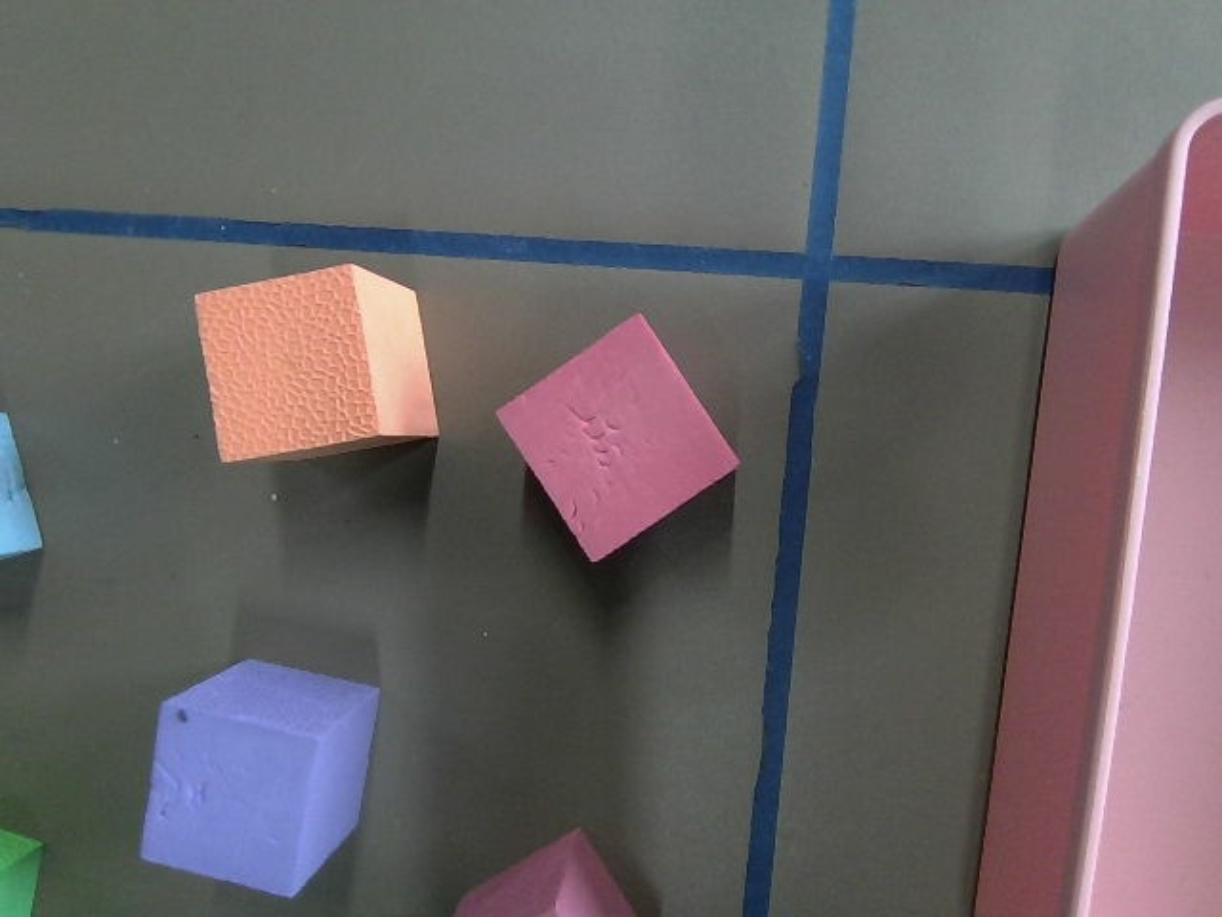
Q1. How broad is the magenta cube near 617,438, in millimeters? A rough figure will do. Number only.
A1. 59

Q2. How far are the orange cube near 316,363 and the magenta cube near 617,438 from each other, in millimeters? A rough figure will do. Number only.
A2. 107

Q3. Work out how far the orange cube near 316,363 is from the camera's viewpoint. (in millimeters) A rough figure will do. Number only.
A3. 304

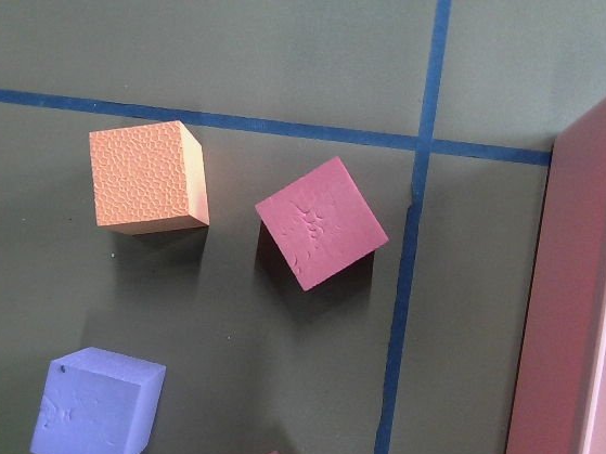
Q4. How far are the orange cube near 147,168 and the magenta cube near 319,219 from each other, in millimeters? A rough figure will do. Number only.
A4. 111

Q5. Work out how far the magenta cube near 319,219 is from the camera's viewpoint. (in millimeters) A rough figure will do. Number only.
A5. 304

